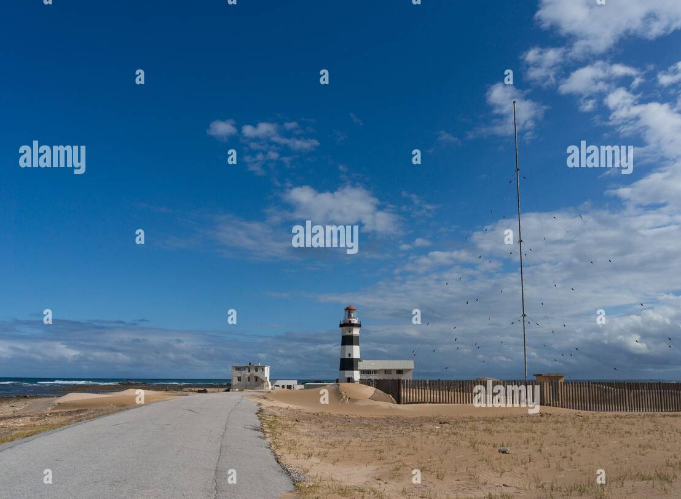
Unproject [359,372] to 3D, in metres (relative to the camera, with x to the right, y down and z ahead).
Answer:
(2.28, 15.30, 64.38)

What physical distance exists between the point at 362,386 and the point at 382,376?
29390 millimetres

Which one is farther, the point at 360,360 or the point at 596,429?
the point at 360,360

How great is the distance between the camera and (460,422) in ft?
94.3

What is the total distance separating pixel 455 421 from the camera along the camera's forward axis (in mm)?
29715

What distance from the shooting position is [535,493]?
1092cm

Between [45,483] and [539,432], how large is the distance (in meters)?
18.9

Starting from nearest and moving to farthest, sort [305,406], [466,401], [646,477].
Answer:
[646,477], [466,401], [305,406]

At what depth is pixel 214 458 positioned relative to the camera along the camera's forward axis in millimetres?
12803

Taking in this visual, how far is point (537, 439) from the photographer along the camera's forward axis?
765 inches

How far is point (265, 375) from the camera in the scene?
79043 millimetres

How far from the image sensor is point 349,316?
62422mm

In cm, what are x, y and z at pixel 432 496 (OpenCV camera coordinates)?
(195, 525, 1104)

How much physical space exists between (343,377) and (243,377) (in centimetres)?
2431

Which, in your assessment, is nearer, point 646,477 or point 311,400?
point 646,477

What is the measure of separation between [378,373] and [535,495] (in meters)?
64.2

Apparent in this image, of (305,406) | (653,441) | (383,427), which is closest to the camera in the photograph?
(653,441)

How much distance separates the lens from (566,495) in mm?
10249

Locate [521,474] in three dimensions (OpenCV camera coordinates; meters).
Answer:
(4.61, 5.75, 13.35)

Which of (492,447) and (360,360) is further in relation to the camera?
(360,360)

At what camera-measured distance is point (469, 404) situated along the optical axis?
3676cm

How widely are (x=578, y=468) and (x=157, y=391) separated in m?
71.5

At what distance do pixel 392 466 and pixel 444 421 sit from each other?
15.7 m
